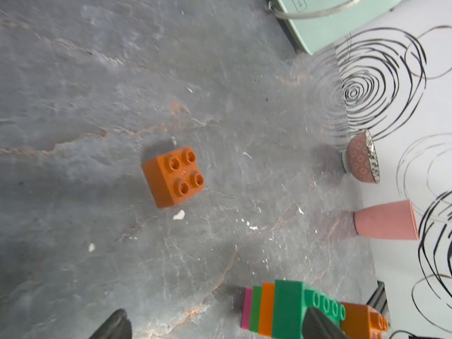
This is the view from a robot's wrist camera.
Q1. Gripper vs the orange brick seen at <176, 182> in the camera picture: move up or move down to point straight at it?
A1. Up.

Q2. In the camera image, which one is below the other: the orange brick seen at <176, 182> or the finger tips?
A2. The finger tips.

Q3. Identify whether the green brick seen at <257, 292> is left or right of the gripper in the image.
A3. Right.

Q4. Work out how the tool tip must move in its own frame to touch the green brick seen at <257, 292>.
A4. Right by 0.033m; down by 0.067m; forward by 0.066m.

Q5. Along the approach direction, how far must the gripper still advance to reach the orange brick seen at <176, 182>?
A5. 0.078m.

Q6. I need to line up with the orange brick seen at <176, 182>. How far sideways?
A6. Left by 0.025m.

